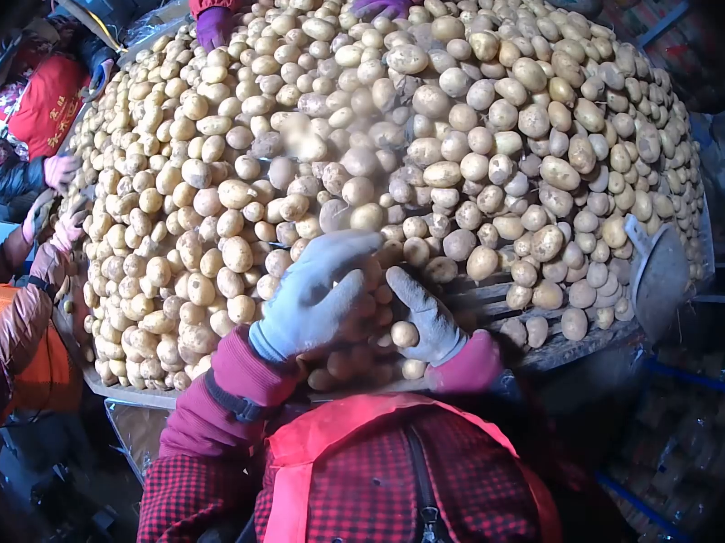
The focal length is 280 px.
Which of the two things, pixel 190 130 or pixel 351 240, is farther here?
pixel 190 130

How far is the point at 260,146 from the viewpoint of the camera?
1.286ft

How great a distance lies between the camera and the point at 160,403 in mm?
371

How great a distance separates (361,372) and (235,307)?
0.20m

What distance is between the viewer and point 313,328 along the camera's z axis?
249 millimetres

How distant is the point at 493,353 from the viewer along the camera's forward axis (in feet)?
0.98

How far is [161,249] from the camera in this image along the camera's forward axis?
0.38 meters

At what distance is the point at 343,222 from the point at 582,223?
37.9 centimetres

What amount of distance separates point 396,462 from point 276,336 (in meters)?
0.16

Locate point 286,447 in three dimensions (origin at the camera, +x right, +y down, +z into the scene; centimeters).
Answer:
(-6.6, 15.2, 19.9)

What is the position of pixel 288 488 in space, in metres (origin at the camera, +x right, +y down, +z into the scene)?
(-0.050, 0.145, 0.140)

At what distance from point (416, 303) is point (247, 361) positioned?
7.09 inches

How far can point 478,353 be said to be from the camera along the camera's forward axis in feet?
0.96

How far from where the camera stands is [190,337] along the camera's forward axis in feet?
1.13

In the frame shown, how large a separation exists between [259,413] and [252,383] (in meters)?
0.05

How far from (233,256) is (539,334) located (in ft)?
1.58

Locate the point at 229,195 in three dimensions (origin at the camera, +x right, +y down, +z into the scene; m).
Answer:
(-0.189, -0.110, 0.356)

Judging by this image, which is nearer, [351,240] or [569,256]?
[351,240]

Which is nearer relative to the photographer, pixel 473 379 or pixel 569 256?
pixel 473 379

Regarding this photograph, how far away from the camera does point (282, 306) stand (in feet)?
0.82

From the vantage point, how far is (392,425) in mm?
221
